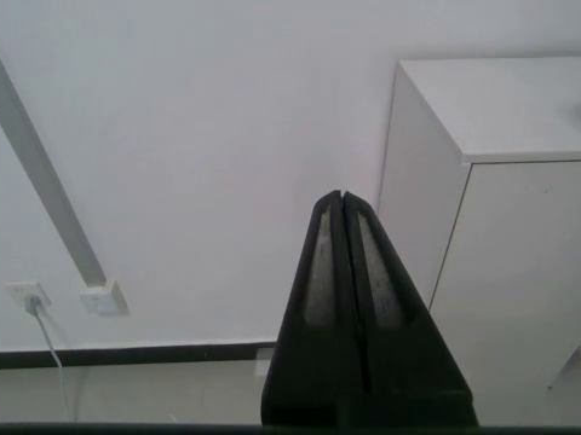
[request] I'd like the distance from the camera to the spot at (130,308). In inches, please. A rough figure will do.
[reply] about 32 in
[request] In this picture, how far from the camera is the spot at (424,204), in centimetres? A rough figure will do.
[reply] about 43 cm
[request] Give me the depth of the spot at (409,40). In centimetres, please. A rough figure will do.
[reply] about 50 cm
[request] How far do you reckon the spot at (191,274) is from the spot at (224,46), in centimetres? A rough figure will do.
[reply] about 42 cm
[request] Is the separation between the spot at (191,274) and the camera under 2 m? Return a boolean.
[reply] true
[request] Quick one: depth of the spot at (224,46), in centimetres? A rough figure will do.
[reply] about 50 cm
